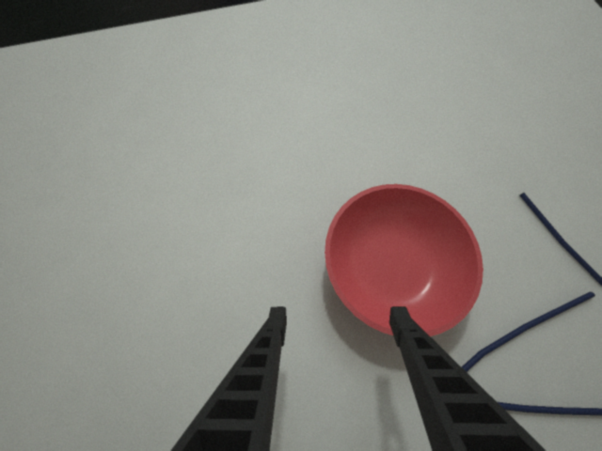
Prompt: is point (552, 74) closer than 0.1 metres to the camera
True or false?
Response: False

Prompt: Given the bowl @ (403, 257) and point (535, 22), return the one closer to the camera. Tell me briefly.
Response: Between the bowl @ (403, 257) and point (535, 22), the one closer to the camera is the bowl @ (403, 257).

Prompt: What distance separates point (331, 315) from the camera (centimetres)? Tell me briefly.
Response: The z-distance from the camera to point (331, 315) is 18.7 centimetres.

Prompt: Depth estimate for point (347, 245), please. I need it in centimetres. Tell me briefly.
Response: From where the picture was taken, point (347, 245) is about 19.4 centimetres away.

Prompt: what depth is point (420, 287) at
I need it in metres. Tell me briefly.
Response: Point (420, 287) sits 0.190 metres from the camera.

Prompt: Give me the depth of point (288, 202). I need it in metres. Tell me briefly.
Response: Seen from the camera, point (288, 202) lies at a depth of 0.213 metres.

